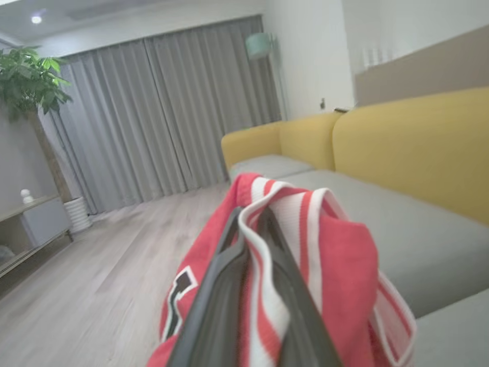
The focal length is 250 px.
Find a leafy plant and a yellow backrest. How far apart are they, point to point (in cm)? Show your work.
Leafy plant: at (22, 82), depth ≈ 226.0 cm
Yellow backrest: at (470, 149), depth ≈ 70.4 cm
Offset in the image plane ≈ 296.2 cm
Depth offset = 226.0 - 70.4 = 155.6 cm
Distance = √(offset in the image plane² + depth offset²) = √(296.2² + 155.6²) = 334.6 cm
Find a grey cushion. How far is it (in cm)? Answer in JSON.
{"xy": [447, 258], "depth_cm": 57.7}
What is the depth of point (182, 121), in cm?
346.1
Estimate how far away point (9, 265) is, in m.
1.74
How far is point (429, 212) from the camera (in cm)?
77.1
